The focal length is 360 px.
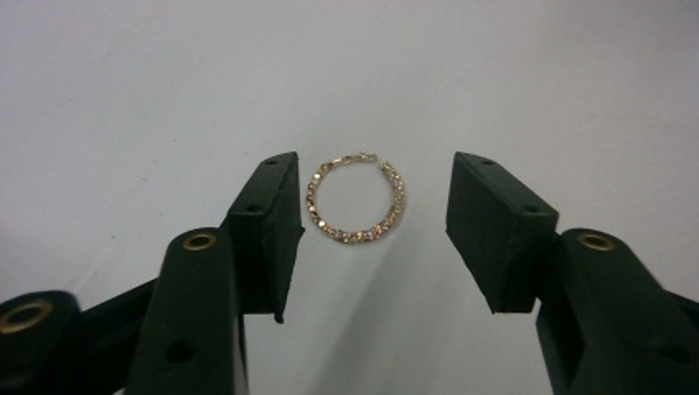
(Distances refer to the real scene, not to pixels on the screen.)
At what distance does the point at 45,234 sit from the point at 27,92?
100mm

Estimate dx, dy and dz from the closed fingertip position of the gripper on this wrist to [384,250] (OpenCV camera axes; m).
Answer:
(0.005, 0.017, 0.041)

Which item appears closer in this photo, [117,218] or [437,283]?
[437,283]

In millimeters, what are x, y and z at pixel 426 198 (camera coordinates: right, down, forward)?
(35, 1, 162)

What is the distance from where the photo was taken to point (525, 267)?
0.261 ft

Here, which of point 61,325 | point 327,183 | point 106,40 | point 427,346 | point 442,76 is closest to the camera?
point 61,325

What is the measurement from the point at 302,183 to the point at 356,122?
0.140ft

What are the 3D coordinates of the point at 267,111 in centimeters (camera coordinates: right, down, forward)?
(-4.2, -4.6, 19.0)

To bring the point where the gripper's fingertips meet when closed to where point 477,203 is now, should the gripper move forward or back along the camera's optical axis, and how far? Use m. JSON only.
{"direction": "back", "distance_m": 0.019}

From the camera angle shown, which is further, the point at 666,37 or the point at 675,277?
the point at 666,37

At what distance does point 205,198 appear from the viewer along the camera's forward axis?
17.0 centimetres

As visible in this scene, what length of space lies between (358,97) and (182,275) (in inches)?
5.70

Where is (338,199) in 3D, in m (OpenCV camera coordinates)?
(-0.004, 0.001, 0.165)

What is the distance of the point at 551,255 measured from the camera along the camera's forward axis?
0.252 feet

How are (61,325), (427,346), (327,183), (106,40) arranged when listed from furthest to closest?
(106,40) → (327,183) → (427,346) → (61,325)

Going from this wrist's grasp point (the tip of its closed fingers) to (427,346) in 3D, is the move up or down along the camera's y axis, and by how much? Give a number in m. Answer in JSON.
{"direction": "down", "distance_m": 0.051}

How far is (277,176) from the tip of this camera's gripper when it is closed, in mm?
36

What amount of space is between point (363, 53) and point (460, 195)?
129 millimetres

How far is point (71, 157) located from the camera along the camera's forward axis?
0.613 feet

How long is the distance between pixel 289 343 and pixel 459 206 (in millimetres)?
86

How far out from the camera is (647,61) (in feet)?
0.606

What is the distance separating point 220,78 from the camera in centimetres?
20.2

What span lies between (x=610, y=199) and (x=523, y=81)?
7.3cm

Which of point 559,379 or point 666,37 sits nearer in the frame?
point 559,379

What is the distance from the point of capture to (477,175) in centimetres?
9.4

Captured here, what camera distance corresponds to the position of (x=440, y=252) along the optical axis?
0.495 feet

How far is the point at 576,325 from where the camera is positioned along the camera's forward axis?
6.6 cm
